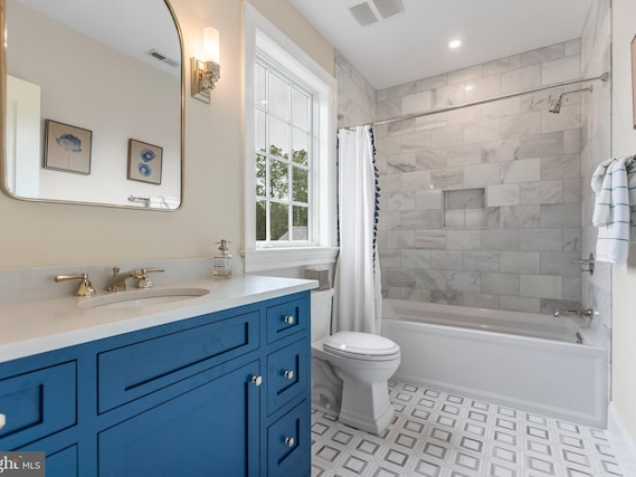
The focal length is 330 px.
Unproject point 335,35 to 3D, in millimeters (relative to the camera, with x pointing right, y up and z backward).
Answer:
(139, 1538, -2497)

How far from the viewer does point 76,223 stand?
1.16 m

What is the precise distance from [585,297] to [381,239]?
1741 mm

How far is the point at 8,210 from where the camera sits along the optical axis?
1.02m

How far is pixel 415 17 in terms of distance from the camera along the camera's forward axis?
2293 millimetres

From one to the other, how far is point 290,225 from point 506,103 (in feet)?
7.16

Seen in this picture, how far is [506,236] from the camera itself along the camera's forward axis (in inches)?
112

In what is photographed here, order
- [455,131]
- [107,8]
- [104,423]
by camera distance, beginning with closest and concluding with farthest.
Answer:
[104,423]
[107,8]
[455,131]

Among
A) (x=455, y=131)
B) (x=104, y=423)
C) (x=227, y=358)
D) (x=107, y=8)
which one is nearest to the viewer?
(x=104, y=423)

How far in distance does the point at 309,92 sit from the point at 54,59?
177 cm

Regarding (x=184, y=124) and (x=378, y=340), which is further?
(x=378, y=340)

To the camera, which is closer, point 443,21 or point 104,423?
point 104,423

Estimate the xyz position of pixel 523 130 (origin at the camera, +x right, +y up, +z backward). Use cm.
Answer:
(176, 92, -278)

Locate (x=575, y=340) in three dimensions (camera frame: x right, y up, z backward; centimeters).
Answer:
(179, -71, -225)

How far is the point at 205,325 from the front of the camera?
96cm

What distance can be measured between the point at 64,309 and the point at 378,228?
2913 millimetres

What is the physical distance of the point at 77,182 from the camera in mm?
1154

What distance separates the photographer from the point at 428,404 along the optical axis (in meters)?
2.13

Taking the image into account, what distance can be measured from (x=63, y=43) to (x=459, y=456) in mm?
2391

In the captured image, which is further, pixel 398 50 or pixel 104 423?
pixel 398 50

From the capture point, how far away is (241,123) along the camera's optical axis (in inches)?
70.6

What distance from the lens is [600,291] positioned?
2.02m

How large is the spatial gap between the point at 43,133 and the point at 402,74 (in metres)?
2.94
